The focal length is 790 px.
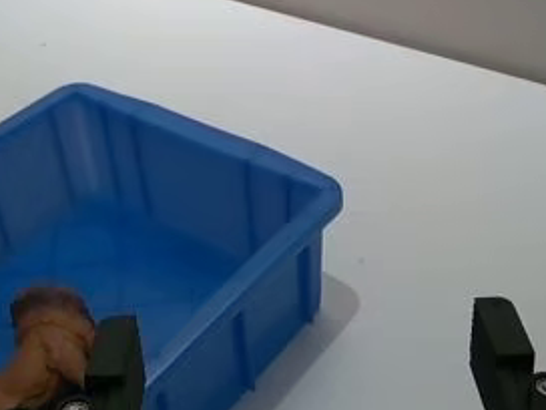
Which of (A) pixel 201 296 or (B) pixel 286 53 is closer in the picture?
(A) pixel 201 296

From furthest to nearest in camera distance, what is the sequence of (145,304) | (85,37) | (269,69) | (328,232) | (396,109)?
1. (85,37)
2. (269,69)
3. (396,109)
4. (328,232)
5. (145,304)

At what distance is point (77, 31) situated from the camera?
62.8 centimetres

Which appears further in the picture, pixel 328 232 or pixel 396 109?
pixel 396 109

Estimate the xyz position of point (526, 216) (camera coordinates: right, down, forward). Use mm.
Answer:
(140, 6, 436)

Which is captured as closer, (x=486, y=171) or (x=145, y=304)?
(x=145, y=304)

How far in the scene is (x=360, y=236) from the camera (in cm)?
43.2

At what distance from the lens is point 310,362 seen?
0.37m

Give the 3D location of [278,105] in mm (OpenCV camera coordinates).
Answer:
(4, -68, 534)

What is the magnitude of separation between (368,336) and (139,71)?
0.962ft

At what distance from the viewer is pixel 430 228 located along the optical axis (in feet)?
1.42

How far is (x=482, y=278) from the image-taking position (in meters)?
0.40

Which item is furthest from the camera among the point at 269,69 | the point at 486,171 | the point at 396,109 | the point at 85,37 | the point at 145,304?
the point at 85,37

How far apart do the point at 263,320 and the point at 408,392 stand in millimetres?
72

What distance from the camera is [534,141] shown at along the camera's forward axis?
0.49 m

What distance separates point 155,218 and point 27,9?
317mm

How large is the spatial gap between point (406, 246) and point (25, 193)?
0.669 feet

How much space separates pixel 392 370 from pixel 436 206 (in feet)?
0.39

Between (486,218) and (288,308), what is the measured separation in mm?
141

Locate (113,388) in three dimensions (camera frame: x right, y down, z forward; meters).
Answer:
(-0.032, 0.036, 0.161)

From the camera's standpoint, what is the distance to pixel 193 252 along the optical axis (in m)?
0.42

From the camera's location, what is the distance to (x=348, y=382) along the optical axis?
359 millimetres

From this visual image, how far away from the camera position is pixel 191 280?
40.9 centimetres
